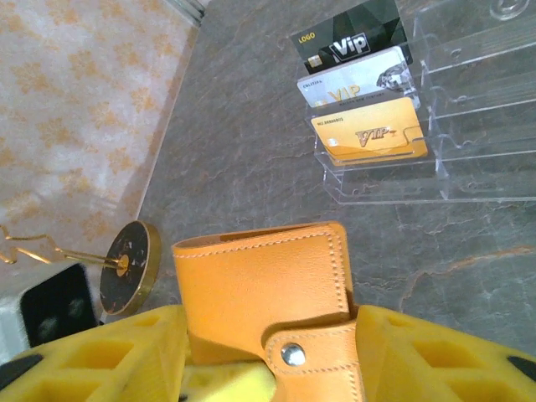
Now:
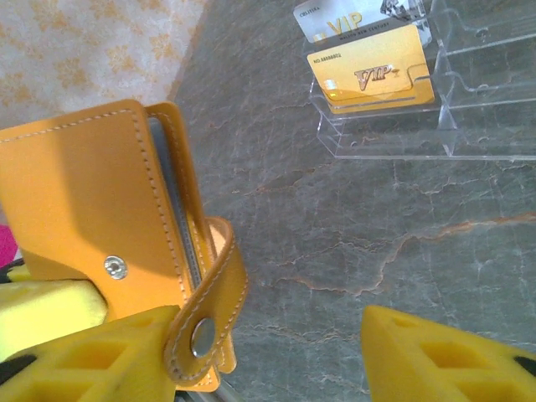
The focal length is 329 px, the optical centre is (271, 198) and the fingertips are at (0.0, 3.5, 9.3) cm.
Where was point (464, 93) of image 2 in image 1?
[453, 148]
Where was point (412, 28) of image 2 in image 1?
[406, 99]
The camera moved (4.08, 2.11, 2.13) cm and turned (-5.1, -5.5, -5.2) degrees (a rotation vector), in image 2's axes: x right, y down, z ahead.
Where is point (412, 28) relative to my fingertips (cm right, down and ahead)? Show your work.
In image 1: (406, 99)
Lens distortion: small
Without the rotation = (406, 99) rotated by (5.1, 5.5, 5.2) degrees = (460, 76)
Disparity in x = 460 − 412 = 48 px
Pixels from centre = 460 − 271 = 189 px
Depth = (focal length × move right − pixels from centre × move ahead) ÷ disparity = (329 × 4.08 − 189 × 2.13) ÷ 48 = (1342.32 − 402.57) ÷ 48 = 939.75 ÷ 48 = 19.6 cm
Right of the camera ≈ 8.5 cm
Down from the camera ≈ -10.3 cm
Offset = (right, down, depth) − fingertips = (8.5, -10.3, 19.6) − (0.0, 3.5, 9.3) = (8.5, -13.8, 10.3) cm
Between the fingers? no
